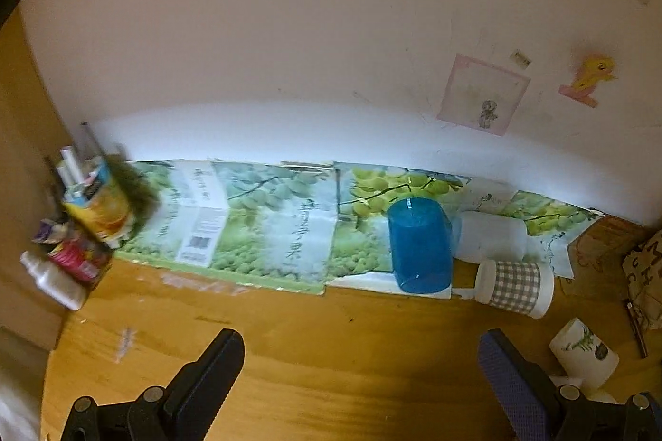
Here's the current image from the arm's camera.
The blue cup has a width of seventy millimetres.
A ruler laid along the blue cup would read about one hundred twelve millimetres.
